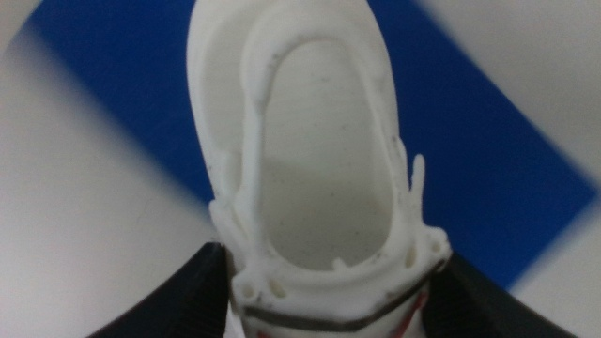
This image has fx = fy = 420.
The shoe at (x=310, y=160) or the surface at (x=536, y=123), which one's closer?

the shoe at (x=310, y=160)

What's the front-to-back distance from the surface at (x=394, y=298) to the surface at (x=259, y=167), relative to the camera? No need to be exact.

approx. 24 mm

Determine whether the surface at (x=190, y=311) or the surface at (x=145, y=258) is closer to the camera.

the surface at (x=190, y=311)

